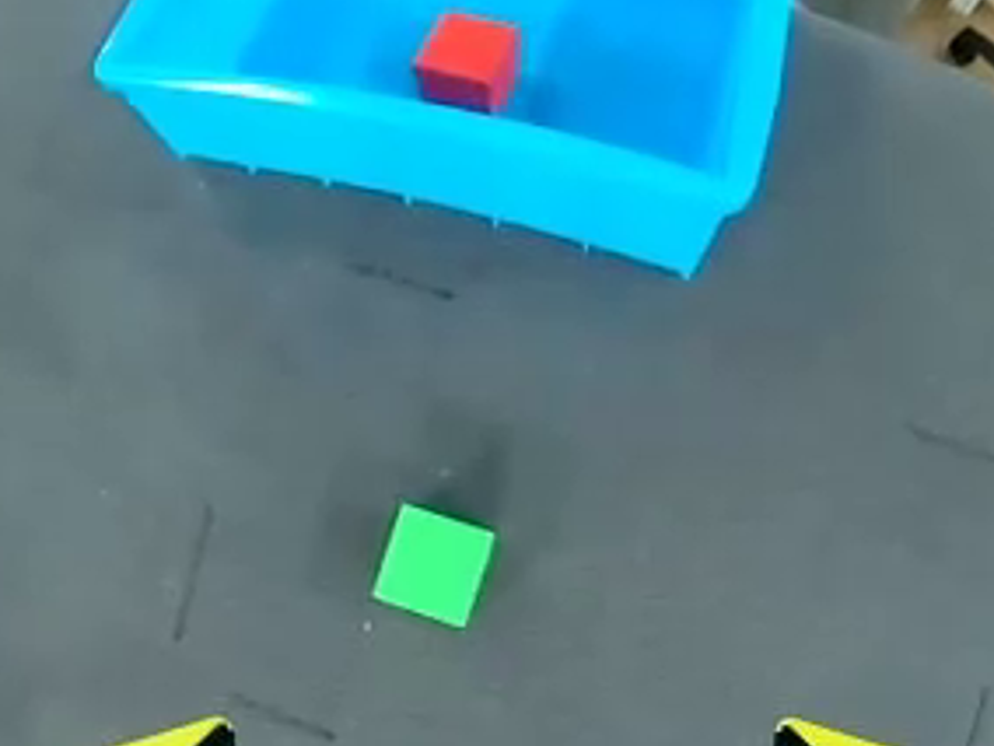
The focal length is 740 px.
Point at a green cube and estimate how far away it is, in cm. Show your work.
Location: (435, 565)
Endpoints: (387, 550), (483, 582)
Apparent size = √((483 − 387)² + (582 − 550)²) = 101 px
True size ≈ 3.0 cm
Distance from the camera = focal length × true size / apparent size = 740 × 3.0 / 101 = 22.0 cm
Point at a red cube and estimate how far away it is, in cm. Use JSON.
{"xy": [470, 57], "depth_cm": 23.4}
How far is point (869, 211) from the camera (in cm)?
25.9
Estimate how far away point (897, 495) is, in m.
0.246
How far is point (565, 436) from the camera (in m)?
0.249
